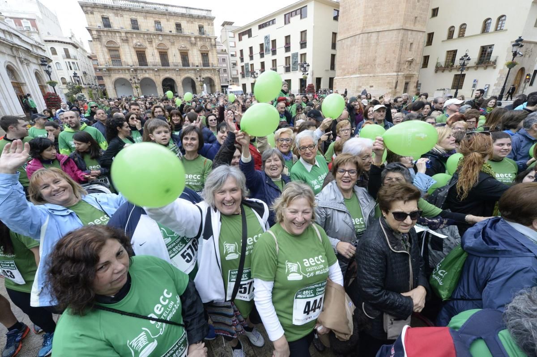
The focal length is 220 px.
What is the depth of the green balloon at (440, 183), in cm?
265.8
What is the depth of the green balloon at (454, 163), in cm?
272.5
